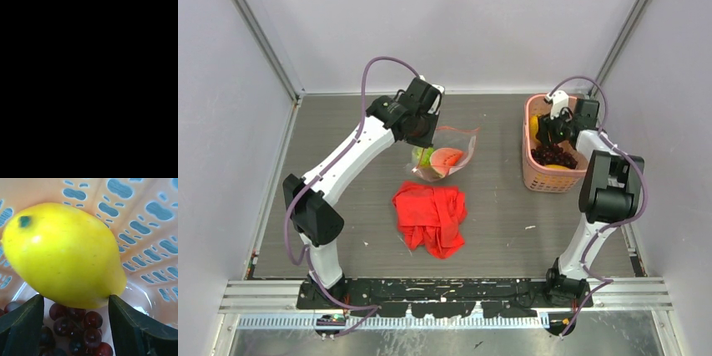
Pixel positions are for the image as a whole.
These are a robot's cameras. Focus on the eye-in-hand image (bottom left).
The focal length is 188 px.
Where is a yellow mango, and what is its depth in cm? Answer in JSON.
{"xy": [64, 252], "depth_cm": 10.4}
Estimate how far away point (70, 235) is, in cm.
10.5
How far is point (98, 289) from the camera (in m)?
0.128
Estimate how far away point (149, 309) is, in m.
0.199
